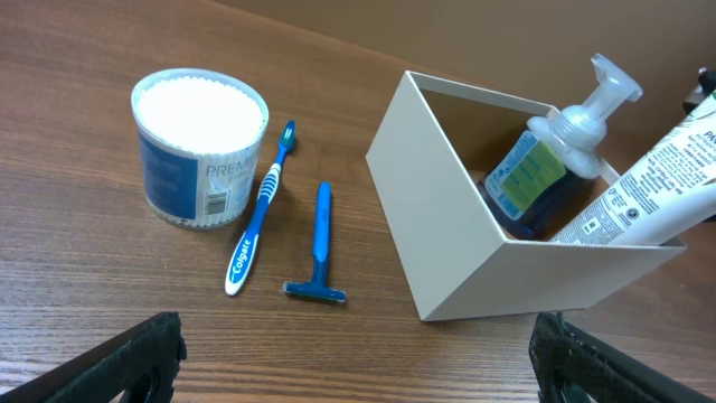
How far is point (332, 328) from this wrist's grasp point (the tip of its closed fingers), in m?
0.156

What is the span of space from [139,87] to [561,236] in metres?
0.318

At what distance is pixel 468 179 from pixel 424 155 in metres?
0.056

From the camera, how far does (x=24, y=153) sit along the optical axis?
0.821ft

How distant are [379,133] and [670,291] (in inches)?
14.88

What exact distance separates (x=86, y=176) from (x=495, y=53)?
1.986ft

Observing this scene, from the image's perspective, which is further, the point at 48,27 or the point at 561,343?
the point at 48,27

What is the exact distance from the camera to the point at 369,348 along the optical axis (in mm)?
242

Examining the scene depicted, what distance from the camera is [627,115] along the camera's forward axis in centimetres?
74.2

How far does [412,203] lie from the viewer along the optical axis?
0.948ft

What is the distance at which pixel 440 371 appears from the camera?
9.76 inches

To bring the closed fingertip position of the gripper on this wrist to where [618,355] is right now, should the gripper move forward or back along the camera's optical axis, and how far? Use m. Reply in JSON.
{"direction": "back", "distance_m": 0.027}

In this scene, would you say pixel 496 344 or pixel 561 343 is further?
pixel 496 344

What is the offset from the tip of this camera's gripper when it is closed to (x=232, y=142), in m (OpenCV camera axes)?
(-0.074, -0.069, 0.120)

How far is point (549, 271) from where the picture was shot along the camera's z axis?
24.3 cm

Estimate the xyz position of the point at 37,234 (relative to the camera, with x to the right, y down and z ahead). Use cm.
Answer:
(-19.4, 1.9, 21.7)

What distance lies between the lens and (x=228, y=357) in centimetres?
20.8

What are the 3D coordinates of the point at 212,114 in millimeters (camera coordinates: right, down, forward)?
(-91, -54, 224)

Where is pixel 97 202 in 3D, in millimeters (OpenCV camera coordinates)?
(-177, 0, 245)

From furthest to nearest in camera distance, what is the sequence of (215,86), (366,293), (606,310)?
(606,310) > (366,293) > (215,86)

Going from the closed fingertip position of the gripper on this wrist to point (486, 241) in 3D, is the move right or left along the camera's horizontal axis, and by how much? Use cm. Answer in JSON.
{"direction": "right", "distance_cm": 7.5}

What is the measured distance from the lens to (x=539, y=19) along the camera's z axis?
57.9 cm

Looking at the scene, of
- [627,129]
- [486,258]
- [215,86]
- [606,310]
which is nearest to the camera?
[486,258]

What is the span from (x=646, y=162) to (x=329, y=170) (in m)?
0.248

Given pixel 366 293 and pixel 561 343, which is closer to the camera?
pixel 561 343

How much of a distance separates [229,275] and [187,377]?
6.3 cm

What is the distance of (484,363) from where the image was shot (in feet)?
0.866
